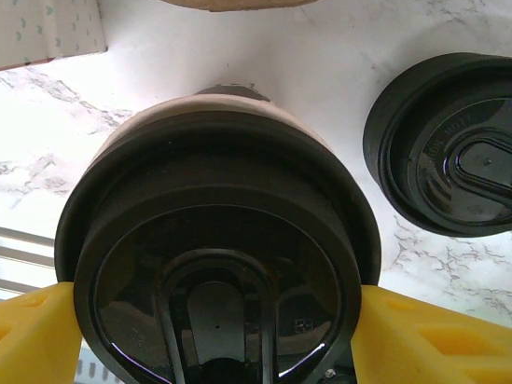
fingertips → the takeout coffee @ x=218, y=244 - 2 centimeters
